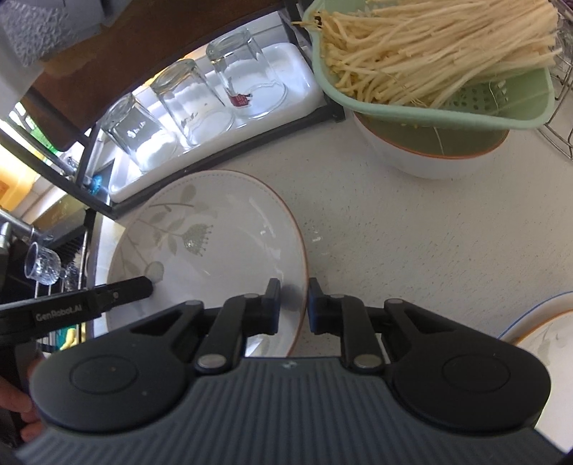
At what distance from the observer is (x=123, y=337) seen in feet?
0.187

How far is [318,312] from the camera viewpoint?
0.096 metres

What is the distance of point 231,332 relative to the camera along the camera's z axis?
0.229 feet

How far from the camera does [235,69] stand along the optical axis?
0.237 meters

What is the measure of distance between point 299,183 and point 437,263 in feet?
0.412

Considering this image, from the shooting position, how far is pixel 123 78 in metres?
0.215

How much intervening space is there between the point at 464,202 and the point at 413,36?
0.127 metres

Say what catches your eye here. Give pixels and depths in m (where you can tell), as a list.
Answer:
- green colander (466, 104): 0.110 m
- small glass (43, 267)

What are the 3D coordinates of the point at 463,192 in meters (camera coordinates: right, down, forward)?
(0.134, -0.022, 0.174)

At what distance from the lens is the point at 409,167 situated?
0.512 ft

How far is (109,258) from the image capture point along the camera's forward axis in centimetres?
25.7

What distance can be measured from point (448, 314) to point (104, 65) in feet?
1.245

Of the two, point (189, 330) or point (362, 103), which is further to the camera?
point (362, 103)

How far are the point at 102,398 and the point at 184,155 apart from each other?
253mm

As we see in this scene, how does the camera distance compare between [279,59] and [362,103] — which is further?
[279,59]

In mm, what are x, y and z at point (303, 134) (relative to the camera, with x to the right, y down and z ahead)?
(12, -83, 243)

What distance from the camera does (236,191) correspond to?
0.597 ft

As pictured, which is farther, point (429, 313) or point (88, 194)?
point (88, 194)
